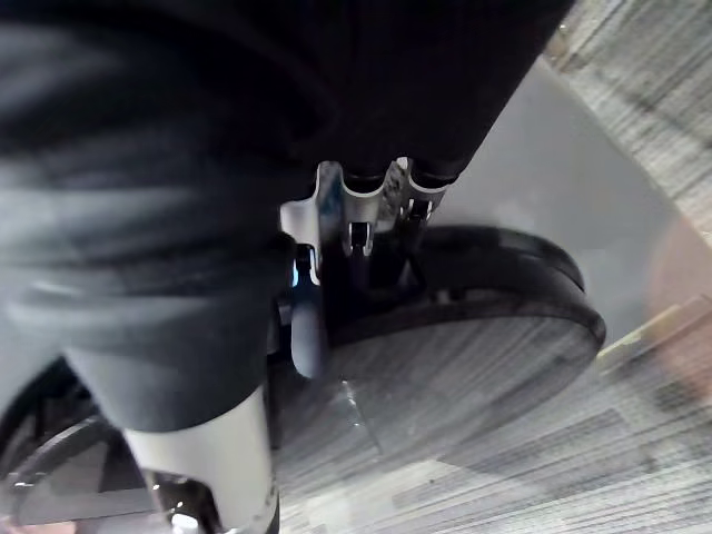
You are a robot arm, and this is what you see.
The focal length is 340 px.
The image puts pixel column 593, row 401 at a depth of fifty-three centimetres.
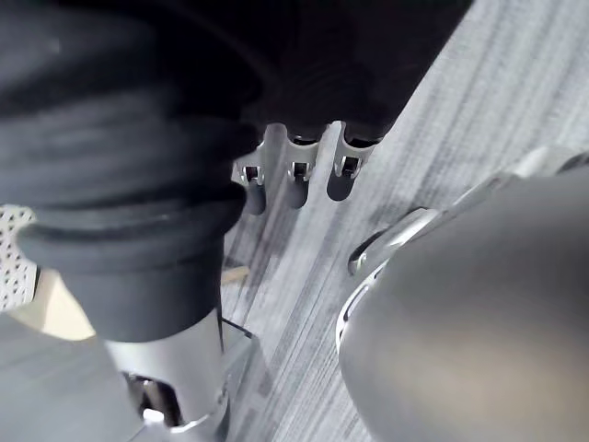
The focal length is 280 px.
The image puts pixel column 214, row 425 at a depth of seven centimetres.
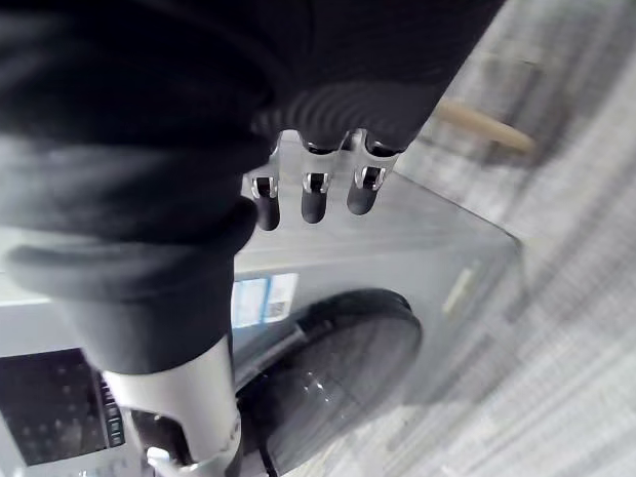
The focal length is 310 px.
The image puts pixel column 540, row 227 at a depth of fifty-nine centimetres.
